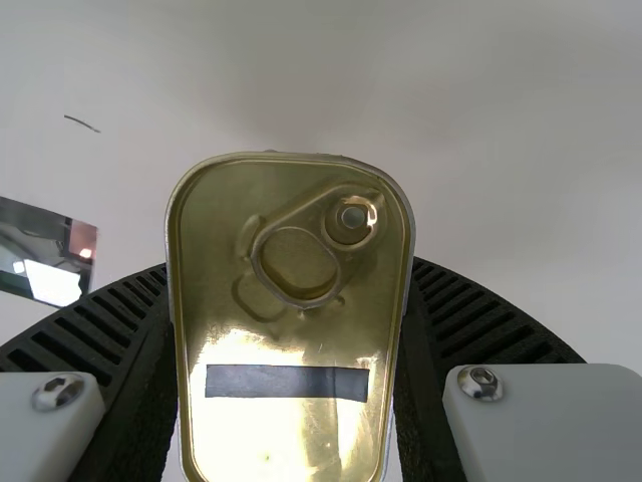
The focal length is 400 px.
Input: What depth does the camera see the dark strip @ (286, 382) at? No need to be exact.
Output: 9 centimetres.
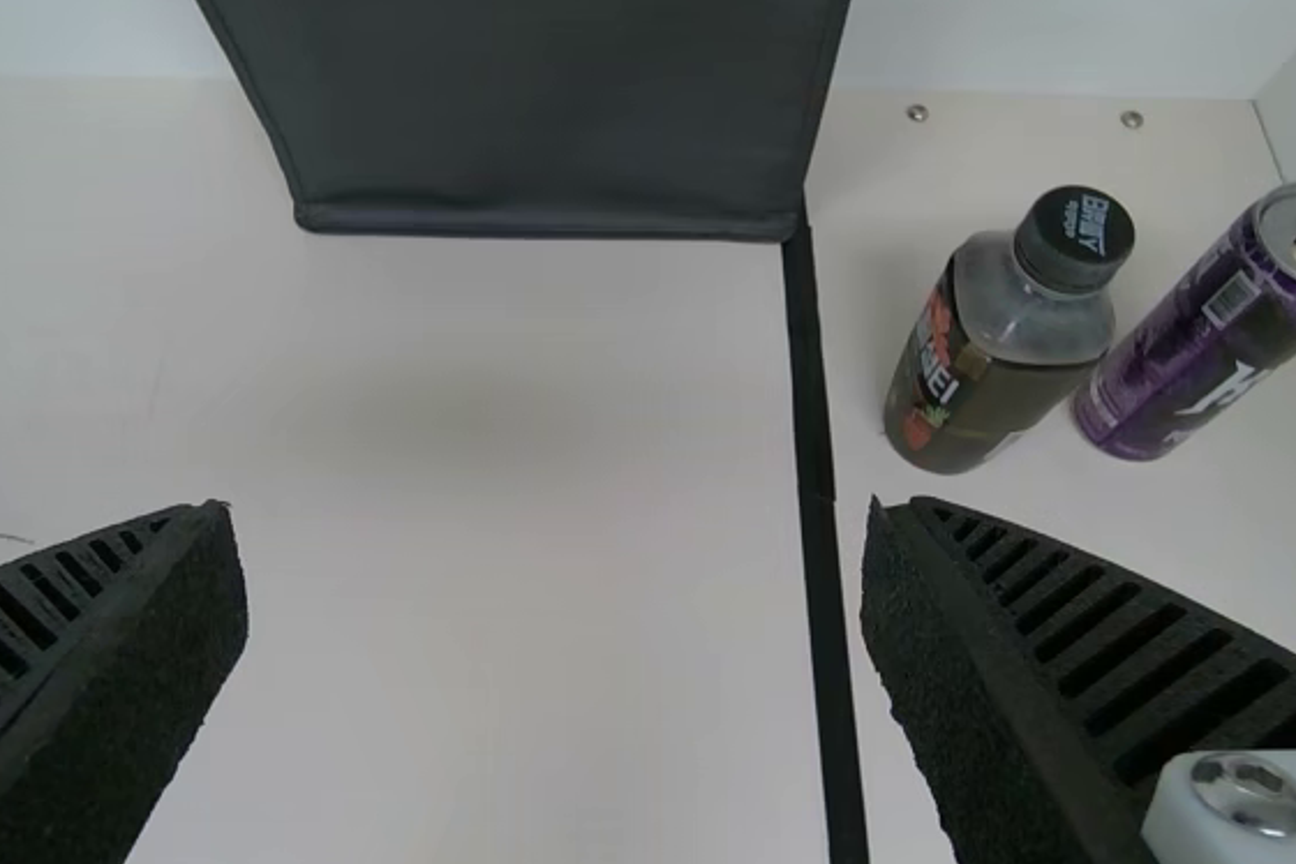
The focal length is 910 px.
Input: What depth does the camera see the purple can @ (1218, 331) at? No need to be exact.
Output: 39 centimetres.
